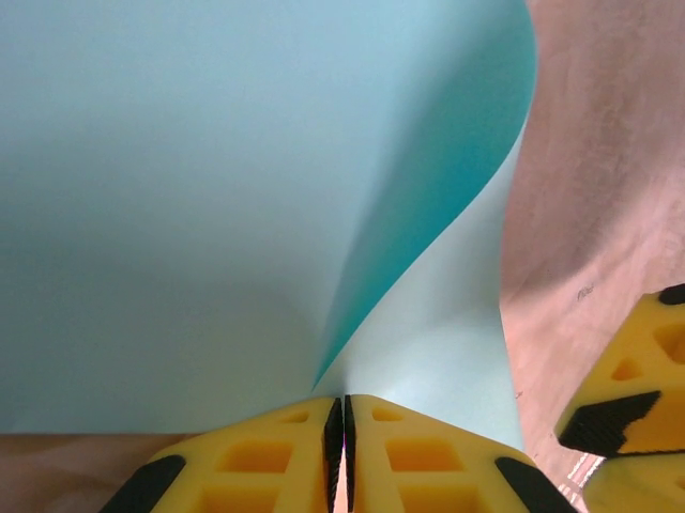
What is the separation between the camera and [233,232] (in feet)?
0.217

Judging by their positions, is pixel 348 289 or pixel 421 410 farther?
pixel 421 410

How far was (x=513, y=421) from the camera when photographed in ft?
0.503

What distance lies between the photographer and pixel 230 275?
0.224 ft

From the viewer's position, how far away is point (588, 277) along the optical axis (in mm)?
166

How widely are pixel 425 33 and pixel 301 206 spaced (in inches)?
1.62

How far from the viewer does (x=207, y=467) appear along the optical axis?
61 millimetres

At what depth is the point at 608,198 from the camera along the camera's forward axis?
0.158 m

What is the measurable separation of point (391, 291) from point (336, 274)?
1.7 centimetres

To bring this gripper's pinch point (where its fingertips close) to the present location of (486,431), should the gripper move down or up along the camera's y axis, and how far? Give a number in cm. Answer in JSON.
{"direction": "down", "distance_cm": 2.3}

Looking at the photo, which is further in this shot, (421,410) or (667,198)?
(667,198)

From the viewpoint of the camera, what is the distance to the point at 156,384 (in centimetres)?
6.6

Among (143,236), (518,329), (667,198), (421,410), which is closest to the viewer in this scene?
(143,236)

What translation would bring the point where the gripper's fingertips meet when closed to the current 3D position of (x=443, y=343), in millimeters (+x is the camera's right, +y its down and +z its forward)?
(28, -12, 17)

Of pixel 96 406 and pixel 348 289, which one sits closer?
pixel 96 406

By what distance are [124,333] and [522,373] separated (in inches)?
5.43

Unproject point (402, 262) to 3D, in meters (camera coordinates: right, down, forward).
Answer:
(0.015, 0.000, 0.093)

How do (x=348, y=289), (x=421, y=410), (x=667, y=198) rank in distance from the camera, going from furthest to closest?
(x=667, y=198) > (x=421, y=410) > (x=348, y=289)

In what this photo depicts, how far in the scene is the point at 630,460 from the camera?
0.075m

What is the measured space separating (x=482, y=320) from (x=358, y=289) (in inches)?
2.00

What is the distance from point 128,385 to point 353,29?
67 millimetres

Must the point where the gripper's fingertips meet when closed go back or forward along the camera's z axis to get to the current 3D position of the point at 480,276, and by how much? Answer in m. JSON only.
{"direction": "forward", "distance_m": 0.020}

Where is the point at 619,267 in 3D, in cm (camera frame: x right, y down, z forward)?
(12.7, 0.3, 18.7)

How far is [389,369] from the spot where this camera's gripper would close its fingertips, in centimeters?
1.6

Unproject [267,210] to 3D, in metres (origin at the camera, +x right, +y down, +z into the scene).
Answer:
(-0.011, -0.008, 0.069)

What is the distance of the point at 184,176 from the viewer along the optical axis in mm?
59

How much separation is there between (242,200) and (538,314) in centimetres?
12.2
